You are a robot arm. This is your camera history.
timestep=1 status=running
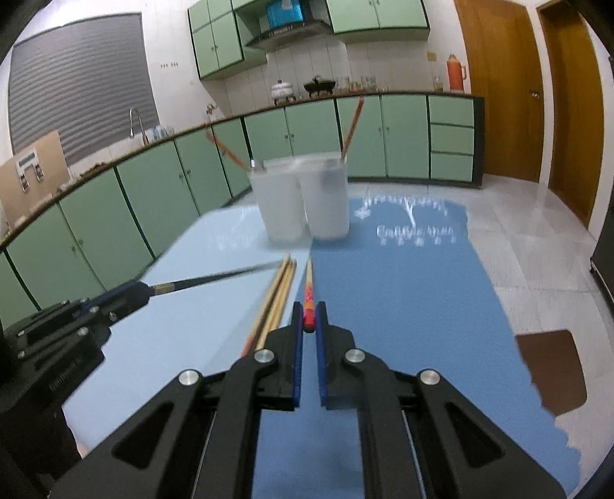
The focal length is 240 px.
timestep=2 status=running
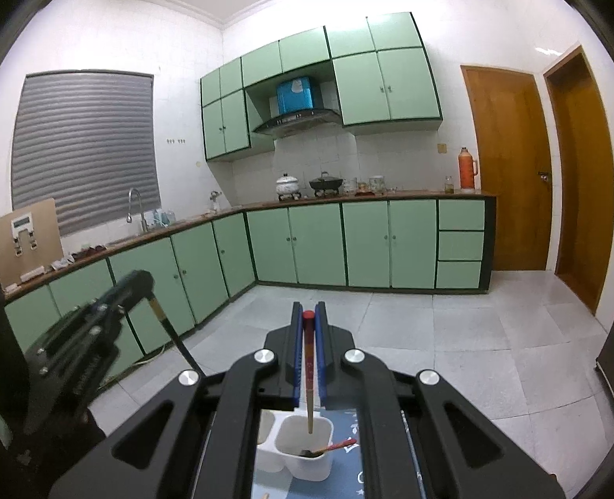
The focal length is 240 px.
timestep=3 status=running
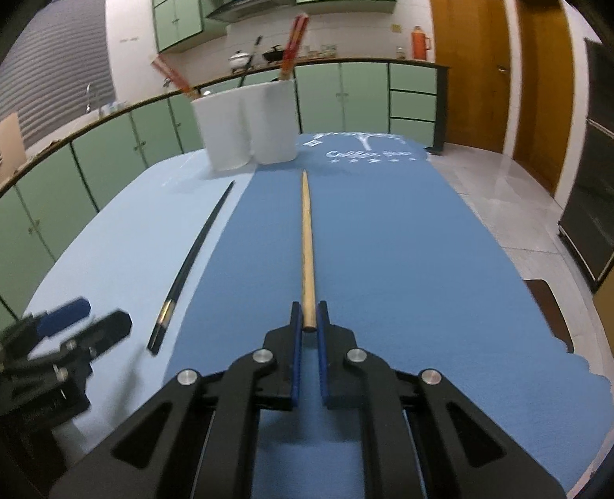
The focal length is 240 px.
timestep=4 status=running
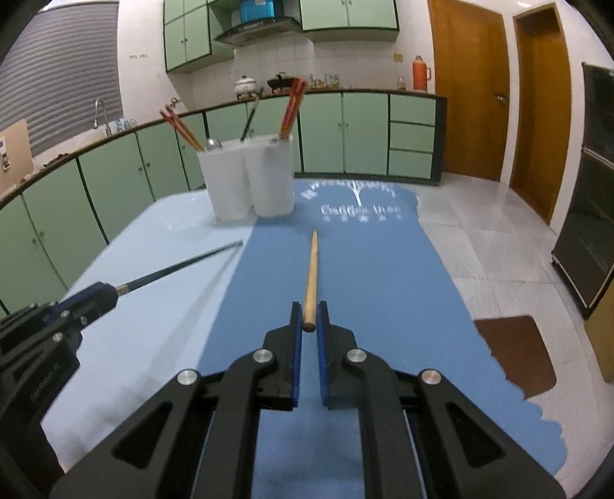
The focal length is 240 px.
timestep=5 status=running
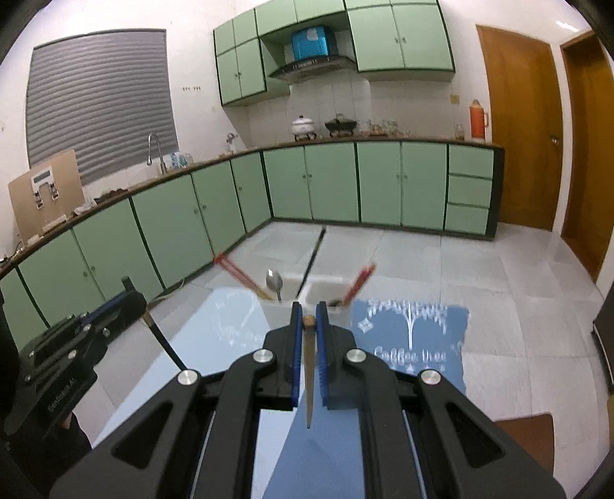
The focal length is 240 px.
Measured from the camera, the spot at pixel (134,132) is 1.5 m away.
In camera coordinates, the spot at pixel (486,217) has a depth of 1.5 m.
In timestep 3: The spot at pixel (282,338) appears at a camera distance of 0.1 m.
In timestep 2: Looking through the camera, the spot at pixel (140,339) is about 1.2 m away.
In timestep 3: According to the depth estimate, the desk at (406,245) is 0.2 m from the camera.
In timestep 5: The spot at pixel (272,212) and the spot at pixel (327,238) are 0.8 m apart.
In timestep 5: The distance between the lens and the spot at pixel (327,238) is 2.0 m.
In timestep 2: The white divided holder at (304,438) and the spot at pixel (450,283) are 1.8 m apart.
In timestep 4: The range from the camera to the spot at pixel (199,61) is 1.7 m.
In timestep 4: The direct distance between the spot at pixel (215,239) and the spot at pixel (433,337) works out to 0.3 m.
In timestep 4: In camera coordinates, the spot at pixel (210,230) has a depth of 0.4 m.
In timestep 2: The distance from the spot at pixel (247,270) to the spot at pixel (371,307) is 1.2 m.
